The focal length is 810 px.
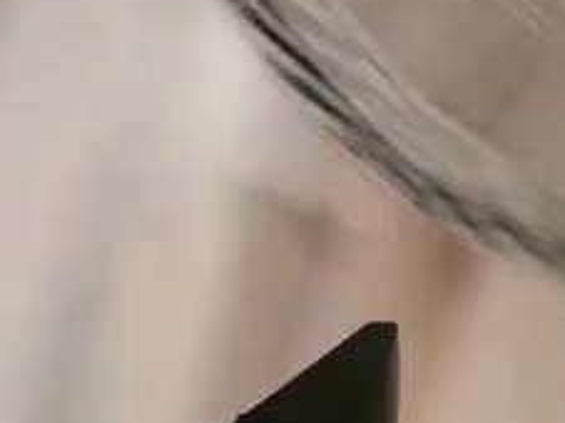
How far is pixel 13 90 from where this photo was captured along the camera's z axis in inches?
10.85

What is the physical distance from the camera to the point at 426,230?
25.4cm

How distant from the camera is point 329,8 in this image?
0.250 metres

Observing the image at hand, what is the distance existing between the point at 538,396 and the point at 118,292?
0.141 m

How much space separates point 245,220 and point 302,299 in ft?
0.103

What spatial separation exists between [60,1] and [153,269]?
89mm

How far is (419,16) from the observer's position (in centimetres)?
24.5

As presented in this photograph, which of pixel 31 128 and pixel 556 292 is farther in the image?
pixel 31 128

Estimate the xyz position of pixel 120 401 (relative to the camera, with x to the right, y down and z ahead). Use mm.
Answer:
(-52, 63, 281)

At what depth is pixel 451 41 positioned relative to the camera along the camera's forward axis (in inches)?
9.59

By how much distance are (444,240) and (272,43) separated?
0.267ft

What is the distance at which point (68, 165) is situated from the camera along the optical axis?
27.5cm

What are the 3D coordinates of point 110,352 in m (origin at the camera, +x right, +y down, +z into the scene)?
(-0.054, 0.046, 0.279)

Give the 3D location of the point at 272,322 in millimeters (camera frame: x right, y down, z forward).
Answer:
(-2, 36, 268)

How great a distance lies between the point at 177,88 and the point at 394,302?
0.316 feet

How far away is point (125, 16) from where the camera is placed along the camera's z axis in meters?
0.266

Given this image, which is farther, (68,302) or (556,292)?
(68,302)

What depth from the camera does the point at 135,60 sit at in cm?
26.7

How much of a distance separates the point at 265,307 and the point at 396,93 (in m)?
0.081

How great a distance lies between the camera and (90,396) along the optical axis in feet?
0.926
